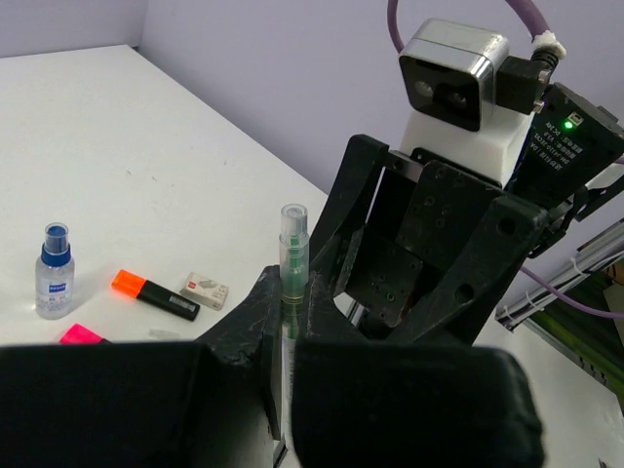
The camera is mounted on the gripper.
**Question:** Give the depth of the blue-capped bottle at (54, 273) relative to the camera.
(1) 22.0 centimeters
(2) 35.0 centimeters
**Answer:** 2

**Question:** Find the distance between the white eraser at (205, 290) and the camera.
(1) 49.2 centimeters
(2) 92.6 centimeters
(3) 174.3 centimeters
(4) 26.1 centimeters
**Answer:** 1

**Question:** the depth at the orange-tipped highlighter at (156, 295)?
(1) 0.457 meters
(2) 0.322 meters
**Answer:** 1

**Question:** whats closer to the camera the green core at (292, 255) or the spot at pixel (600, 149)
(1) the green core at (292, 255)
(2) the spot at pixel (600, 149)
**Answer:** 1

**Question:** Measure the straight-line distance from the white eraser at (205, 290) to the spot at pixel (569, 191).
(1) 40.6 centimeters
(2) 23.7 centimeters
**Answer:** 1

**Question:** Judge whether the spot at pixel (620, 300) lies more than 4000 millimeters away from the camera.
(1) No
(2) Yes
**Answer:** 1

